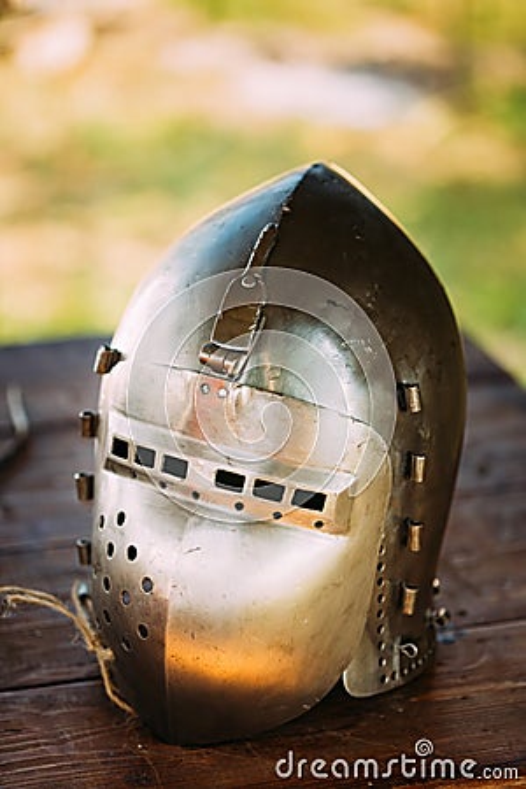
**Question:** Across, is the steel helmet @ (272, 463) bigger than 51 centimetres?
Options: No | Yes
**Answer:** No

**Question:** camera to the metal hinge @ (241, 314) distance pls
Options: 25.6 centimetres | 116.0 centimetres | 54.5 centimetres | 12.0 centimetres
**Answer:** 116.0 centimetres

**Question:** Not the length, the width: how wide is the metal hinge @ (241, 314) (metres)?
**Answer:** 0.025 metres.

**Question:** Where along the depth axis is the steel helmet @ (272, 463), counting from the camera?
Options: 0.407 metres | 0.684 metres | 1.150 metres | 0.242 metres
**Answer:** 1.150 metres

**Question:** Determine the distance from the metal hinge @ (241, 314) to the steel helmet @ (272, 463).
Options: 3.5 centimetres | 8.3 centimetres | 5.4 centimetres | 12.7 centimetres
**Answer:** 8.3 centimetres

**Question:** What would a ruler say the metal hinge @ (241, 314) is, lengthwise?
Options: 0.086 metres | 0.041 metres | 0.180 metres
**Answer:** 0.086 metres

